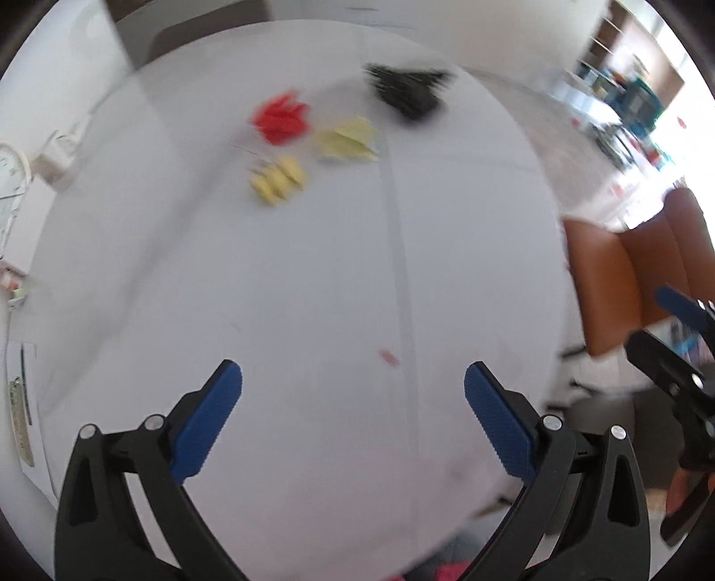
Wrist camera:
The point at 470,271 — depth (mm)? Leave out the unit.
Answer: 248
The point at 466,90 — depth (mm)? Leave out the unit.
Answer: 348
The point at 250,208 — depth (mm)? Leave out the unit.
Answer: 266
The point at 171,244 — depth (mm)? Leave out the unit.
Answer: 253
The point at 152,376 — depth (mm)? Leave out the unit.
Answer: 212
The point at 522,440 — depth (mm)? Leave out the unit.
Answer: 60
